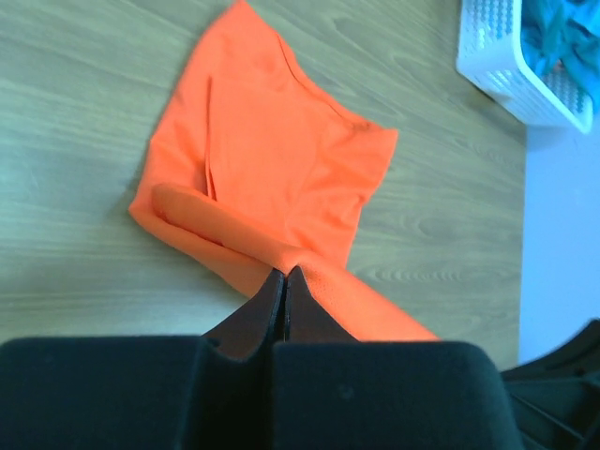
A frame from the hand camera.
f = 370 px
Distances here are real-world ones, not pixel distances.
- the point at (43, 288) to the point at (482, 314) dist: 24.4 in.
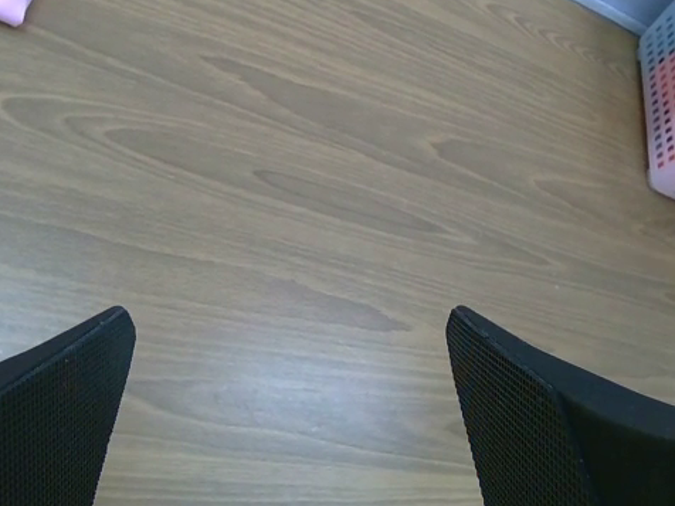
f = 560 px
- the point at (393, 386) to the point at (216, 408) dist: 4.7 in.
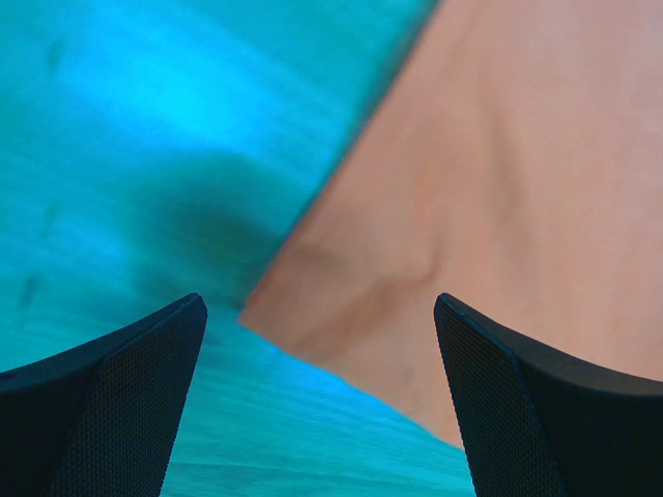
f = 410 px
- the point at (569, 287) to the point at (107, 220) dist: 9.6 in.
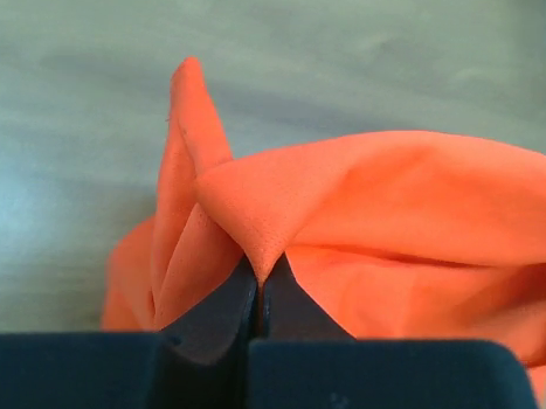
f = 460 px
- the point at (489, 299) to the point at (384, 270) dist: 2.8 in.
